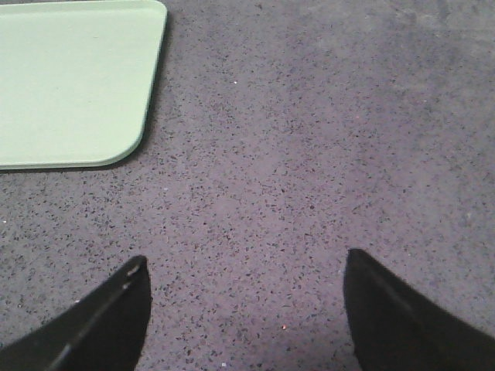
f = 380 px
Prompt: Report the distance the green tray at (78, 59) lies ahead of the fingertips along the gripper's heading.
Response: Roughly 33.7 cm.

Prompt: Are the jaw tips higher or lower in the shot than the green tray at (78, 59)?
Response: Lower.

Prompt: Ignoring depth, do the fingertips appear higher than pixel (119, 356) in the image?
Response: Yes.

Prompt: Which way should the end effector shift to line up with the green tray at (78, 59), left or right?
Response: Left.

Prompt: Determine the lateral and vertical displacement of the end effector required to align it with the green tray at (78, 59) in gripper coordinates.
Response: Left 18.7 cm, then up 4.3 cm.

